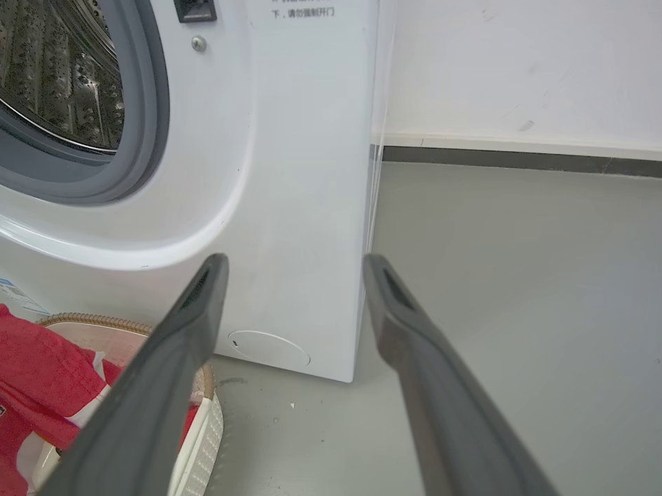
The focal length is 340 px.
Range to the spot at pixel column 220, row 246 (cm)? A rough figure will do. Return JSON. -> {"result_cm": 30}
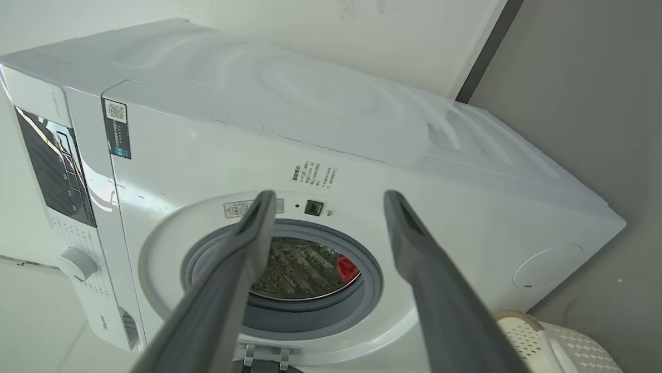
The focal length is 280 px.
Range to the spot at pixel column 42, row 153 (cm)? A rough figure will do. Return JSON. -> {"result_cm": 31}
